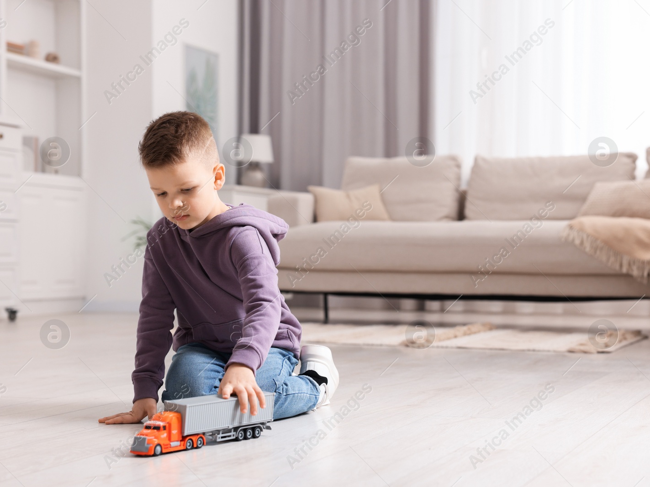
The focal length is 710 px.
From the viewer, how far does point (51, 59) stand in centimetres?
437

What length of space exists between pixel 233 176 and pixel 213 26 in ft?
3.40

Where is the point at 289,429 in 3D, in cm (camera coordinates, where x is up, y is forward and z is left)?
(-32, 122, 6)

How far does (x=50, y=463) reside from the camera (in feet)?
3.26

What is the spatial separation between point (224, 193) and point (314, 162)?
33.0 inches

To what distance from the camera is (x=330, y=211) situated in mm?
3849

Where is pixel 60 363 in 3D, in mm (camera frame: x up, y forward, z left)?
(-351, 2079, 772)

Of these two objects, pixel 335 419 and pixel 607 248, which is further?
pixel 607 248

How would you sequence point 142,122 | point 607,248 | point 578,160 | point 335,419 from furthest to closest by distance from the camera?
point 142,122 > point 578,160 > point 607,248 > point 335,419

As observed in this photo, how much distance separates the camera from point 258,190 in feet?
15.2

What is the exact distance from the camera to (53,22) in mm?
4573

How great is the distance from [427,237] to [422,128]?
5.33 ft

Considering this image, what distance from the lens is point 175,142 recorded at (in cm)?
119

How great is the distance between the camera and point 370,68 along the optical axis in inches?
188

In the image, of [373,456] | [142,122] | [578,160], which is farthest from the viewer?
[142,122]

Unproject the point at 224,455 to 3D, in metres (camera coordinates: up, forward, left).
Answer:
(-0.31, 1.04, 0.15)

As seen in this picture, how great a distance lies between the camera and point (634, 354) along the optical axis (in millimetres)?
2271

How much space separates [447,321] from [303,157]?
1841 mm

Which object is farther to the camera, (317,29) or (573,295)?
(317,29)

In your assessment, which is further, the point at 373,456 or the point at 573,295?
the point at 573,295

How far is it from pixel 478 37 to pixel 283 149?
153 cm

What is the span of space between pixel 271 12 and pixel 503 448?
4.51 meters

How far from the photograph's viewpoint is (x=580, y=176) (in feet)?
11.9
